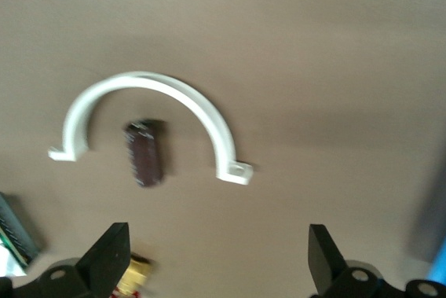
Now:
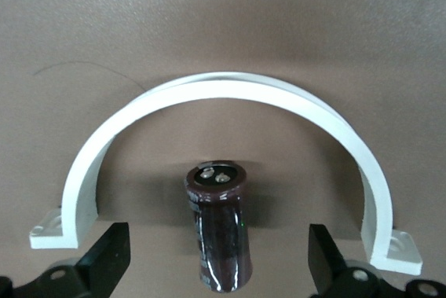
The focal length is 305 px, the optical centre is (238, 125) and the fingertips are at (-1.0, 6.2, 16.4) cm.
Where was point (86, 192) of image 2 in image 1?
[80, 132]
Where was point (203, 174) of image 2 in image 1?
[136, 126]
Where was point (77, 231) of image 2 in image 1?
[74, 152]
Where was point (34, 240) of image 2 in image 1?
[51, 154]
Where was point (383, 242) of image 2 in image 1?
[224, 166]
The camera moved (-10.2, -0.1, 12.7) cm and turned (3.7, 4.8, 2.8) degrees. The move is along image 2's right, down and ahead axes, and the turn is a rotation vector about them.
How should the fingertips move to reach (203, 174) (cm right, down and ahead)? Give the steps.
Same point in image 1: (136, 126)
Lens distortion: small
Without the rotation = (136, 126) rotated by (-3.7, -4.8, -2.8) degrees = (107, 152)
Shift in x = 107 - 203 = -96 px
Pixels from centre = 107 - 238 = -131 px
Depth = (focal length × move right - pixels from centre × move ahead) / shift = (305 × (-10.2) - (-131) × 12.7) / (-96) = (-3111 - (-1663.7)) / (-96) = -1447.3 / (-96) = 15.1 cm
Right of the camera = (x - centre x) × depth / focal length = (203 - 238) × 15.1 / 305 = -1.7 cm
Down from the camera = (y - centre y) × depth / focal length = (174 - 125) × 15.1 / 305 = 2.4 cm
From the fingertips = (right, down, depth) - fingertips = (-1.7, 2.4, 15.1) - (-1.0, 6.2, 16.4) = (-0.7, -3.8, -1.3) cm
If I closed now, would that point be between the fingertips? no
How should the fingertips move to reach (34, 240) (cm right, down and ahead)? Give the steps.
Same point in image 1: (51, 154)
Lens distortion: small
Without the rotation = (51, 154) rotated by (-3.7, -4.8, -2.8) degrees = (14, 187)
Shift in y = 187 - 240 = -53 px
Pixels from centre = 187 - 125 = 62 px
Depth = (focal length × move down - pixels from centre × move ahead) / shift = (305 × (-0.1) - 62 × 12.7) / (-53) = (-30.5 - 787.4) / (-53) = -817.9 / (-53) = 15.4 cm
Right of the camera = (x - centre x) × depth / focal length = (34 - 238) × 15.4 / 305 = -10.3 cm
Down from the camera = (y - centre y) × depth / focal length = (240 - 125) × 15.4 / 305 = 5.8 cm
From the fingertips = (right, down, depth) - fingertips = (-10.3, 5.8, 15.4) - (-1.0, 6.2, 16.4) = (-9.3, -0.4, -1.0) cm
If I closed now, would that point be between the fingertips? no
